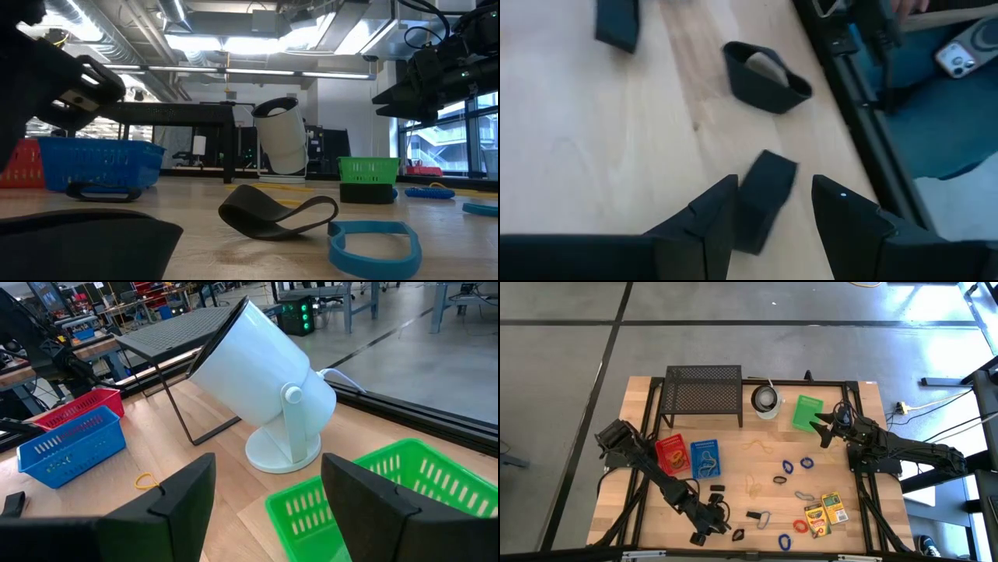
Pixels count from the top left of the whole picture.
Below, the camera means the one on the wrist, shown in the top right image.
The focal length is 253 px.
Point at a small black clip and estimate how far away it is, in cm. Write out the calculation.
Location: (763, 200)
Opposite edges: (735, 249), (781, 157)
Span in the image = √((781 - 735)² + (249 - 157)²) = 103 px
Real span ≈ 5.2 cm
Distance from the camera = focal length · real span / span in the image = 253 · 5.2 / 103 = 12.8 cm
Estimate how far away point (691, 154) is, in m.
0.137
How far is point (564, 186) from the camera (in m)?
0.119
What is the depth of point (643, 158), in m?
0.131
